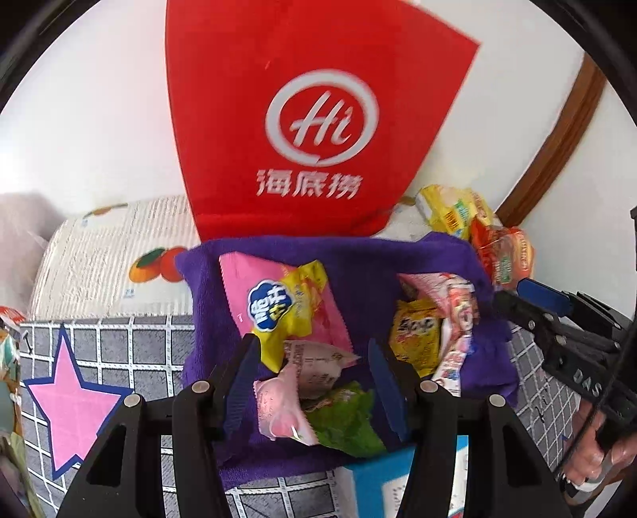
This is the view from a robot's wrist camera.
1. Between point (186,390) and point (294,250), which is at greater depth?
Point (294,250).
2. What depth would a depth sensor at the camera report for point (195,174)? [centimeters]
17.6 cm.
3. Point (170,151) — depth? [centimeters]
24.2 cm.
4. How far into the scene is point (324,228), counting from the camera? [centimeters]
26.6 cm.
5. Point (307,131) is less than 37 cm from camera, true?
Yes.
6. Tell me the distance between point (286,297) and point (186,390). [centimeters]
11.1 cm.
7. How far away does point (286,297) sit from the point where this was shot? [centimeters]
17.5 cm.
